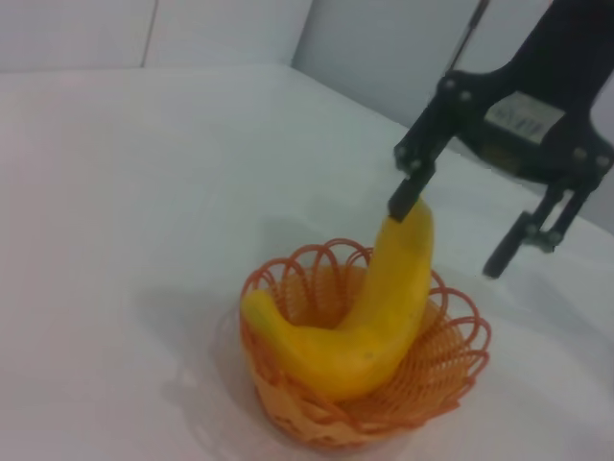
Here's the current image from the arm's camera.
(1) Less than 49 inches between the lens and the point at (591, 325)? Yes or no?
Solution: yes
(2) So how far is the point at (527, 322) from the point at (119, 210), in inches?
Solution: about 13.1 inches
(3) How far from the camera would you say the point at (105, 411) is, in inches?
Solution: about 10.2 inches
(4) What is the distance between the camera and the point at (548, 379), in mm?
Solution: about 418 millimetres
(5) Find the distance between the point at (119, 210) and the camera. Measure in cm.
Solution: about 40.0 centimetres
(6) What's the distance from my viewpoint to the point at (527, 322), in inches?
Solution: about 19.1 inches
